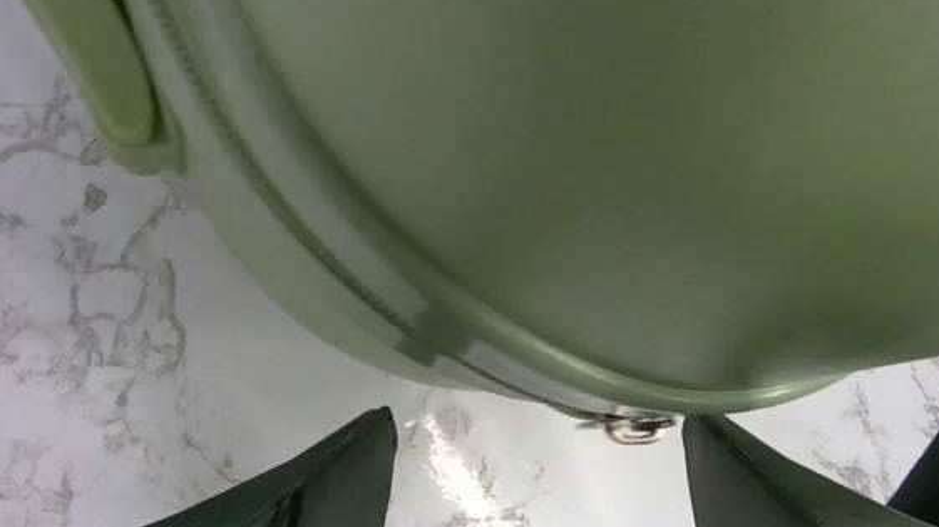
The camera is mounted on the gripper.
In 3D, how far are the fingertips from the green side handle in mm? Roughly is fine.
110
